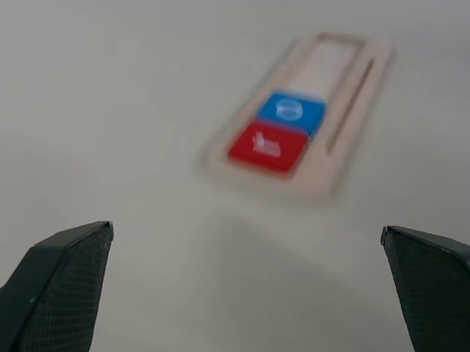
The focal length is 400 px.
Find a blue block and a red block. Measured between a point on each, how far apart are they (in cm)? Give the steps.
Blue block: pixel (291, 110), depth ≈ 20.9 cm
Red block: pixel (273, 147), depth ≈ 19.3 cm
Difference across the image ≈ 2.5 cm
Depth difference = 20.9 − 19.3 = 1.6 cm
Straight-line distance = √(difference across the image² + depth difference²) = √(2.5² + 1.6²) = 3.0 cm
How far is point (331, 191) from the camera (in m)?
0.182
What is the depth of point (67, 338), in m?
0.073
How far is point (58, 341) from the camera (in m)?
0.069
